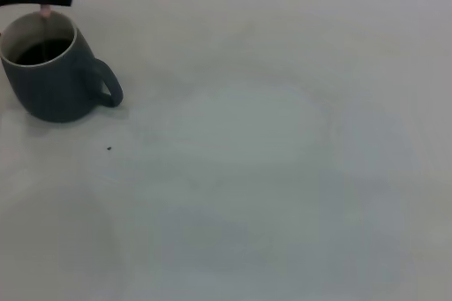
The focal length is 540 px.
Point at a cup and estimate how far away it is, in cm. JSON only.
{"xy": [55, 74], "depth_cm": 55.6}
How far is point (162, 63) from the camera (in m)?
0.660
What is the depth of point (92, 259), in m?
0.529
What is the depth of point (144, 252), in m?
0.530
